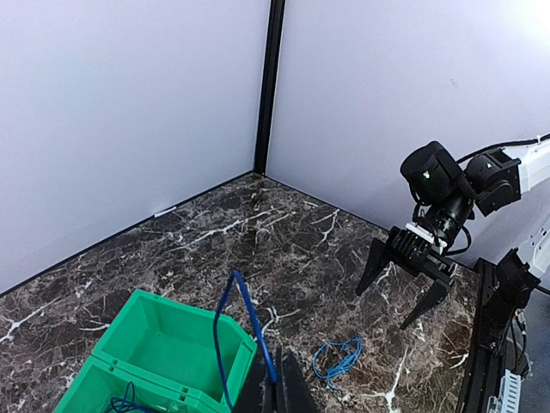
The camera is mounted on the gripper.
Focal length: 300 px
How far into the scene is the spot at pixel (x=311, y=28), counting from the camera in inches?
around 27.4 inches

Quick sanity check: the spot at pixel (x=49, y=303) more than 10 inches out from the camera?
yes

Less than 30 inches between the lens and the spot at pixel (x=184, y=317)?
yes

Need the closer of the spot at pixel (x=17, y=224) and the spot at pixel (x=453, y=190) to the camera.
the spot at pixel (x=453, y=190)

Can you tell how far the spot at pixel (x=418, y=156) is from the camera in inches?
around 14.1 inches

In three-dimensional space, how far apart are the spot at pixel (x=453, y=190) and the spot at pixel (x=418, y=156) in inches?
around 2.6 inches

